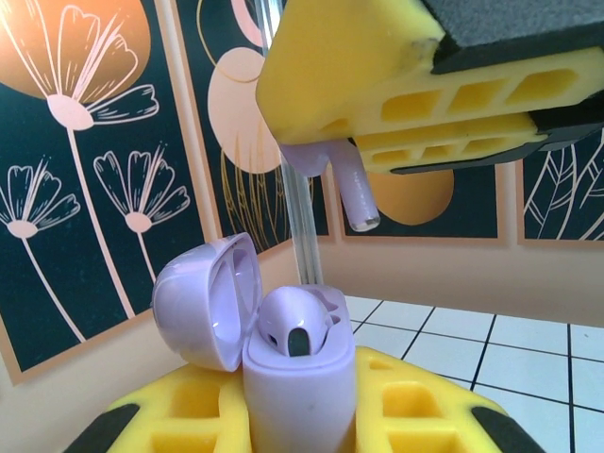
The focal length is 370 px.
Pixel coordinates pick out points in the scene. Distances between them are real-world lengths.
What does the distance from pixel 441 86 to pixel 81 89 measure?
56.3 cm

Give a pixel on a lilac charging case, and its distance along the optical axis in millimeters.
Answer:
[294, 377], 57 millimeters

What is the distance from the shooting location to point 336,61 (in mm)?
65

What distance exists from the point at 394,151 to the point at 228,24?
74.1 centimetres

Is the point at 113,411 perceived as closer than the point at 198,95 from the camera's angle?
Yes

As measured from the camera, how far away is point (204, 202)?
2.189 ft

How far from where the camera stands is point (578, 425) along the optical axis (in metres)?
0.385

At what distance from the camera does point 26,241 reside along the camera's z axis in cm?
44.6

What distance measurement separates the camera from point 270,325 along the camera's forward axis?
6.4 centimetres

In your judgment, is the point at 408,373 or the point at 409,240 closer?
the point at 408,373

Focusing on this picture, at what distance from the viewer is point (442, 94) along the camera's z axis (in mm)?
64

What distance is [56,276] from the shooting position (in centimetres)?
47.1

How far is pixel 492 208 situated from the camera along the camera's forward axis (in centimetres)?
65.5

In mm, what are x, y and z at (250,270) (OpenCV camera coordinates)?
(-12, 10, 89)

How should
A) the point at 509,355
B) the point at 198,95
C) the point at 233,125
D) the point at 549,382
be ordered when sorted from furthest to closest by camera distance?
the point at 233,125 > the point at 198,95 > the point at 509,355 > the point at 549,382

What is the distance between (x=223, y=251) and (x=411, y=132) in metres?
0.051

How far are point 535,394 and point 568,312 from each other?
26.2 centimetres

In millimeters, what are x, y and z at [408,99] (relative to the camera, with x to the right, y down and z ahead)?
(20, -24, 70)
